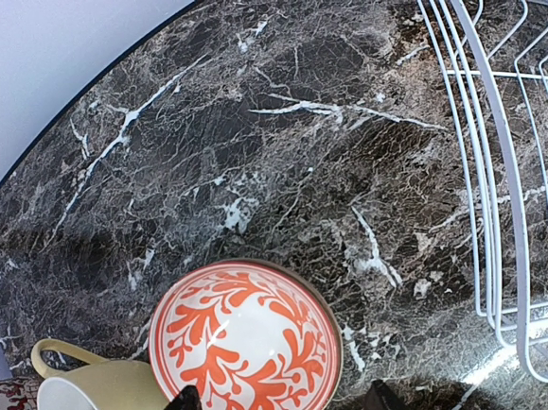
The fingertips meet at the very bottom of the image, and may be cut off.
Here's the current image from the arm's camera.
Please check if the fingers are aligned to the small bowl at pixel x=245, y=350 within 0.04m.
no
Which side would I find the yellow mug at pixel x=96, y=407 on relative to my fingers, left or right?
left
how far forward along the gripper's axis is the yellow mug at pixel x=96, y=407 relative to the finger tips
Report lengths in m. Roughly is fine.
0.04m
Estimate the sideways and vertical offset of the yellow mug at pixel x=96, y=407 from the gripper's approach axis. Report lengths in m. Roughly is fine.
left: 0.12m / down: 0.09m
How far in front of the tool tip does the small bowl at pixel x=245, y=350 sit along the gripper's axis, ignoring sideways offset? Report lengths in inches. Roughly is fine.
4in
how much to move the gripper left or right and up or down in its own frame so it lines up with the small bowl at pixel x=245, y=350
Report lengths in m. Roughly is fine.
left: 0.03m / down: 0.08m
